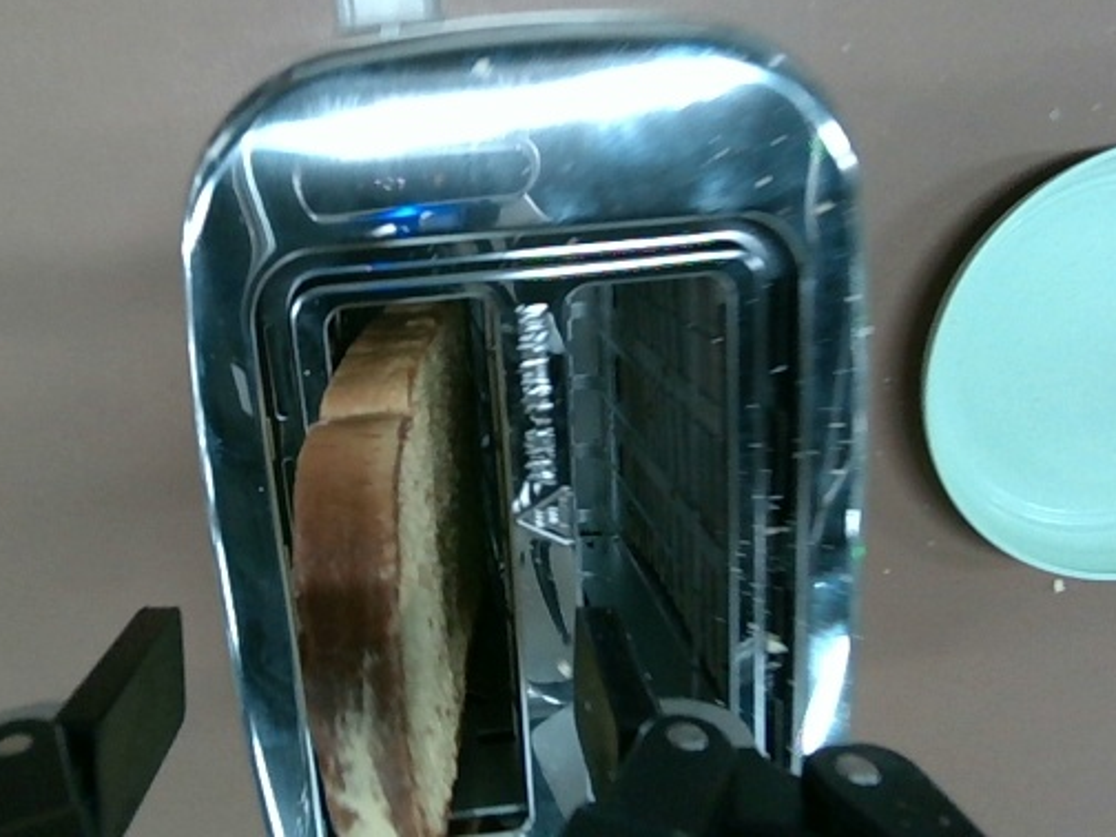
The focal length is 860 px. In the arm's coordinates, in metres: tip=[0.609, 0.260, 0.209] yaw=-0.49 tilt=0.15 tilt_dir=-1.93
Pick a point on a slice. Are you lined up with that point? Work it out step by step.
Slice: at (388, 548)
Spot straight below the gripper: (378, 639)
Gap right in the image ≈ 0.003 m
Gap up in the image ≈ 0.026 m
Image right, in the arm's axes = (cos(yaw), sin(yaw)) = (cos(-0.49), sin(-0.49)) = (0.882, -0.471)
Image up, in the arm's axes = (-sin(yaw), cos(yaw)) = (0.471, 0.882)
Move = gap right × image right + gap up × image up = 0.003 × (0.882, -0.471) + 0.026 × (0.471, 0.882) = (0.015, 0.022) m
New position = tip + move = (0.609, 0.260) + (0.015, 0.022) = (0.624, 0.282) m
Length of the move = √(0.015² + 0.022²) = 0.027 m
Lined up (within 0.02 m)? 0.027 ≥ 0.02, so no
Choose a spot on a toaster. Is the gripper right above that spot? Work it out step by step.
Toaster: at (625, 184)
Spot straight below the gripper: (378, 639)
Gap right in the image ≈ 0.052 m
Gap up in the image ≈ 0.083 m
Image right, in the arm's axes = (cos(yaw), sin(yaw)) = (cos(-0.49), sin(-0.49)) = (0.882, -0.471)
Image up, in the arm's axes = (-sin(yaw), cos(yaw)) = (0.471, 0.882)
Move = gap right × image right + gap up × image up = 0.052 × (0.882, -0.471) + 0.083 × (0.471, 0.882) = (0.085, 0.049) m
New position = tip + move = (0.609, 0.260) + (0.085, 0.049) = (0.694, 0.309) m
Length of the move = √(0.085² + 0.049²) = 0.098 m
Lined up (within 0.02 m)? 0.098 ≥ 0.02, so no
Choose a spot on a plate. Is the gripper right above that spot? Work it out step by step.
Plate: at (1028, 381)
Spot straight below the gripper: (378, 639)
Gap right in the image ≈ 0.280 m
Gap up in the image ≈ -0.024 m, ignoring height (the point only appears above the landing spot because of the viewpoint)
Image right, in the arm's axes = (cos(yaw), sin(yaw)) = (cos(-0.49), sin(-0.49)) = (0.882, -0.471)
Image up, in the arm's axes = (-sin(yaw), cos(yaw)) = (0.471, 0.882)
Move = gap right × image right + gap up × image up = 0.280 × (0.882, -0.471) + (-0.024) × (0.471, 0.882) = (0.236, -0.153) m
New position = tip + move = (0.609, 0.260) + (0.236, -0.153) = (0.845, 0.107) m
Length of the move = √(0.236² + (-0.153)²) = 0.281 m
Lined up (within 0.02 m)? 0.281 ≥ 0.02, so no
